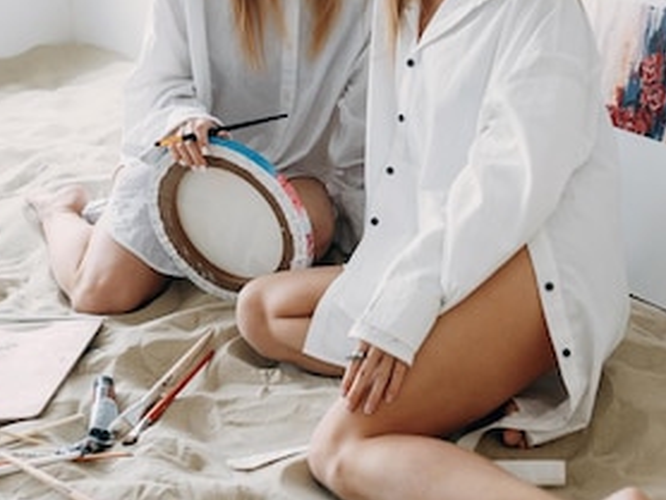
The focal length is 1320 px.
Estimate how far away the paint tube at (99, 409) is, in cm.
208.4
